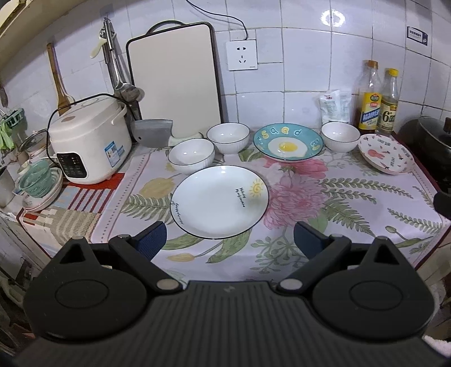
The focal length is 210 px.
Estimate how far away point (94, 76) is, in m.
0.588
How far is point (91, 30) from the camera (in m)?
0.473
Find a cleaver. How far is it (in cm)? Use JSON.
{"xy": [152, 132], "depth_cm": 65.5}
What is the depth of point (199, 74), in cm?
55.6
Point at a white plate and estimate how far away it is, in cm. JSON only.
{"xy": [219, 200], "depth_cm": 45.8}
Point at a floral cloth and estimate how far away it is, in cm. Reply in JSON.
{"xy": [324, 203], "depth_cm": 41.4}
